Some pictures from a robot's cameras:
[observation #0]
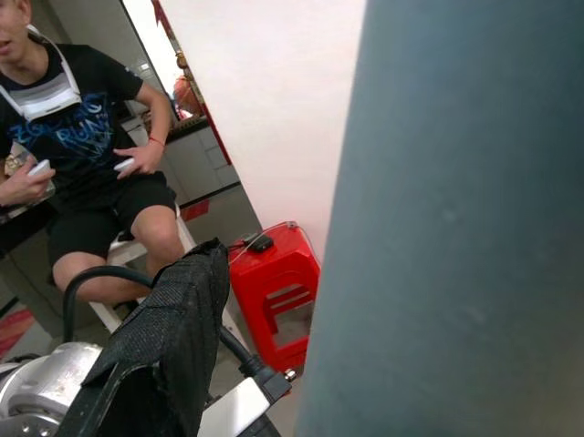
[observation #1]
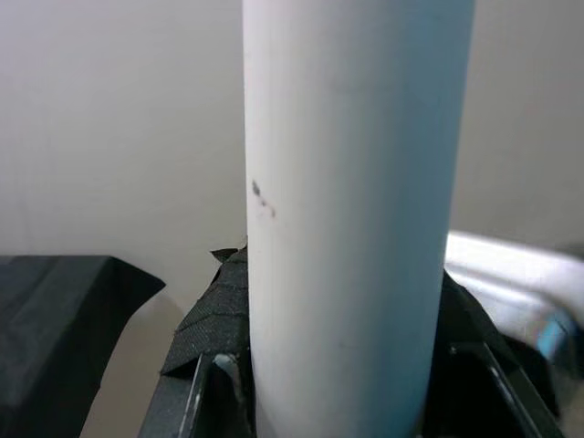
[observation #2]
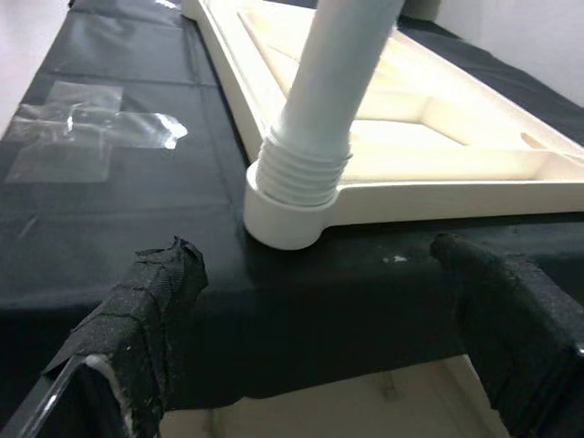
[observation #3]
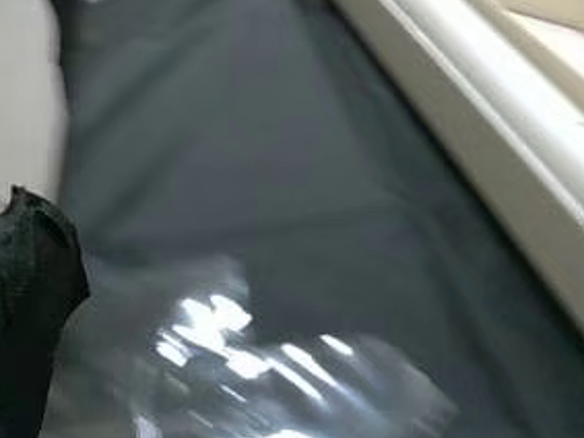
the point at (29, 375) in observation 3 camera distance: 0.087 m
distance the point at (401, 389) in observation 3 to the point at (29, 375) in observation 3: 0.182 m
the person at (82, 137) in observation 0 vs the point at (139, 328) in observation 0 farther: the person at (82, 137) in observation 0
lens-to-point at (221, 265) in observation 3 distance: 0.309 m
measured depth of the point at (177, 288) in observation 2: 0.083 m
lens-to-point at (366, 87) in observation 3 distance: 0.424 m
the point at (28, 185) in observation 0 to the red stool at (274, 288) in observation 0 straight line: 0.738 m
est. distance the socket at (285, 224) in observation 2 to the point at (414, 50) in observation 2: 0.512 m
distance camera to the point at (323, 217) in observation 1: 0.054 m
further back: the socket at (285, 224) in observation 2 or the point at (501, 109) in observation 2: the point at (501, 109) in observation 2
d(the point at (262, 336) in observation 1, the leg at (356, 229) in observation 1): 0.023 m
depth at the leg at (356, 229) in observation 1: 0.054 m
